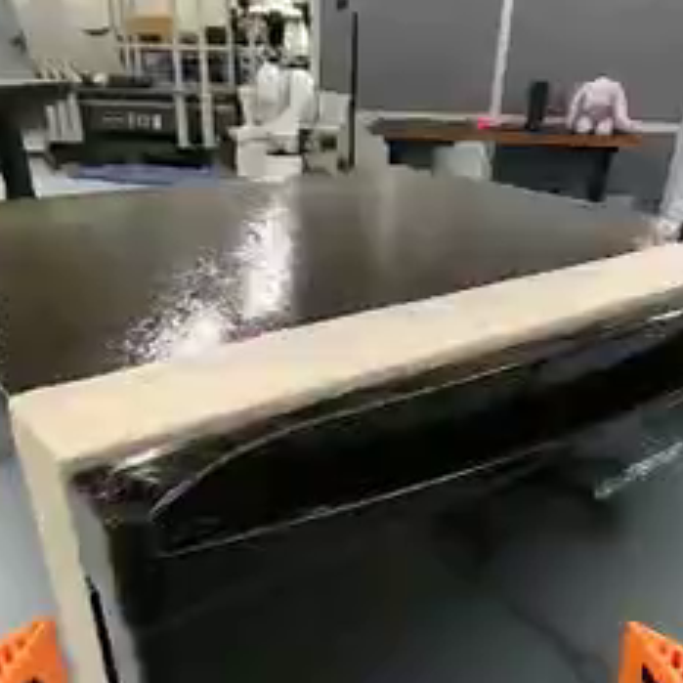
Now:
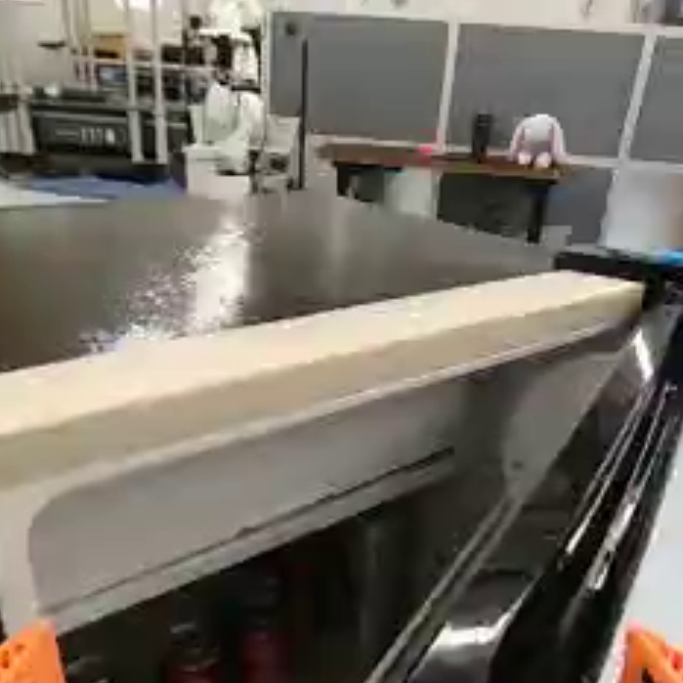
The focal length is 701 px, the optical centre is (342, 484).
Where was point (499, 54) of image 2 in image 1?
[556, 18]
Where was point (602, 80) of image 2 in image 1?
[665, 42]
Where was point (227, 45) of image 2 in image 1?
[278, 22]
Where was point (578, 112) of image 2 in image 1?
[641, 76]
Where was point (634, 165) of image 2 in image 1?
out of view
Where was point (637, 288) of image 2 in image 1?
out of view
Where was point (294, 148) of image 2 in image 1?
[344, 125]
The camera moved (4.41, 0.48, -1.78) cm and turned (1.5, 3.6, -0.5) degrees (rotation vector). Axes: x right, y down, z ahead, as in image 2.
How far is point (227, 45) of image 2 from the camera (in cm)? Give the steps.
In image 1: (278, 22)
Lens distortion: small
With the camera's turn undone = (278, 22) rotated by (-1.5, -3.6, 0.5) degrees = (239, 44)
Parallax in x = 239 - 227 = 12 px
Pixels from centre = 239 - 342 = -103 px
Depth = (focal length * move right - pixels from centre * move ahead) / parallax = (701 * 4.41 - (-103) * (-1.78)) / 12 = (3091.41 - 183.34) / 12 = 2908.07 / 12 = 242.3 cm
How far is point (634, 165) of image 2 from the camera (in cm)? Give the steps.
In image 1: out of view, so can't triangulate
Depth ~ 332.8 cm
